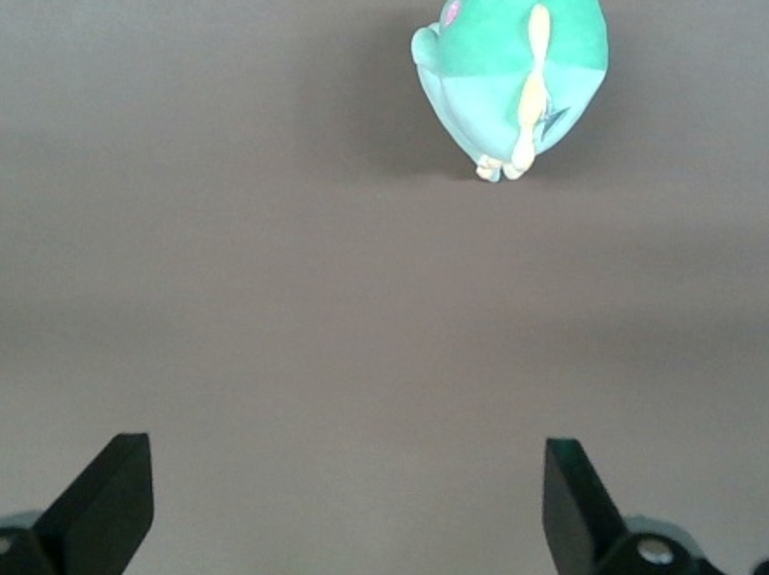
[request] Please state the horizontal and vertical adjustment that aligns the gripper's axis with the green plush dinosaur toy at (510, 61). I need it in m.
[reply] It's 0.078 m right and 0.120 m up in the gripper's frame.
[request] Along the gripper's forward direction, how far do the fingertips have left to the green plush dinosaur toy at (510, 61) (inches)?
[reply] About 9.3 in along the axis.
